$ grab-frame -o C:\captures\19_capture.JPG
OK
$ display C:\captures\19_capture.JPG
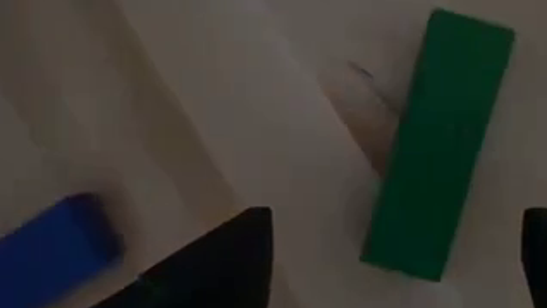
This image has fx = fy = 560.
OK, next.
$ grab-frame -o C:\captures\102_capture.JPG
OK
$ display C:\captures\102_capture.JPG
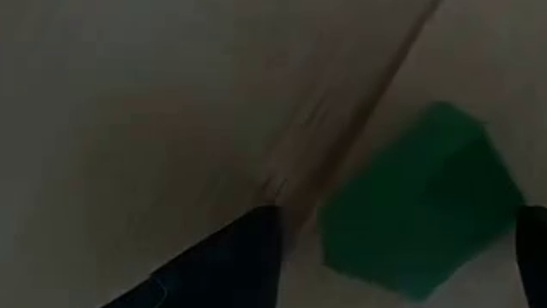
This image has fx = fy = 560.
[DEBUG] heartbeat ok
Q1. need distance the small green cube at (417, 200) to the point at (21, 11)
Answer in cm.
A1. 8.0

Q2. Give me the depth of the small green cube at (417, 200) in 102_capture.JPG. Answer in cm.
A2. 10.4

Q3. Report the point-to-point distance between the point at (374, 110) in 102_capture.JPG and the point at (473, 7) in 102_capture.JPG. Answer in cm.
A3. 2.7

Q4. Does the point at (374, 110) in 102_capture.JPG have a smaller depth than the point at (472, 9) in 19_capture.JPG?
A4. yes

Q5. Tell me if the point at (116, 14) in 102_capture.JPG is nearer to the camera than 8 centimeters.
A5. no

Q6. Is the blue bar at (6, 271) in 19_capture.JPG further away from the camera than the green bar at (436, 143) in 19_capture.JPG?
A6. yes

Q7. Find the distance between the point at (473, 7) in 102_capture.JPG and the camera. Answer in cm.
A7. 10.0

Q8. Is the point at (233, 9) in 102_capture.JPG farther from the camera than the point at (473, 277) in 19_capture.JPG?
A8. no

